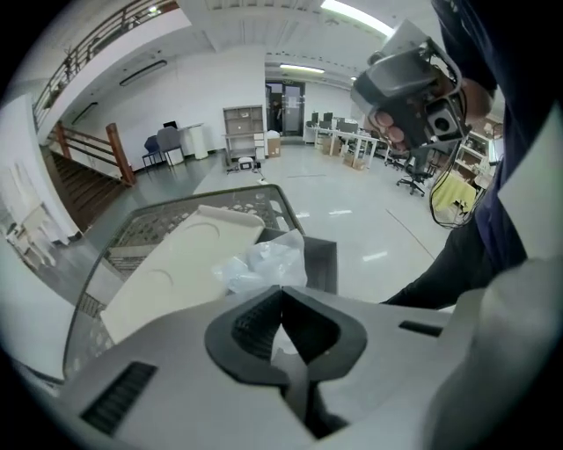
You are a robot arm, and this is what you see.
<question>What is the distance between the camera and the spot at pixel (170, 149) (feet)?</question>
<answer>6 ft</answer>
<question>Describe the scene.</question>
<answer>A wide fisheye view shows a bright indoor workspace with white walls, a shiny pale floor, desks and office chairs. In the foreground, dark gripper jaws point toward a crumpled translucent plastic bag beside a cream-coloured panel on a dark-rimmed table. A person at the right holds up a grey device with a cable, and stairs with a wooden railing are at the left.</answer>
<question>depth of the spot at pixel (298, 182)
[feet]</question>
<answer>7 ft</answer>
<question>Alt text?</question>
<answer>Fisheye view from a gripper facing a plastic bag and a cream panel in a bright office, with a person holding a grey device at the right.</answer>
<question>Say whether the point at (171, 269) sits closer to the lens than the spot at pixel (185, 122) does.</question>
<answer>Yes</answer>
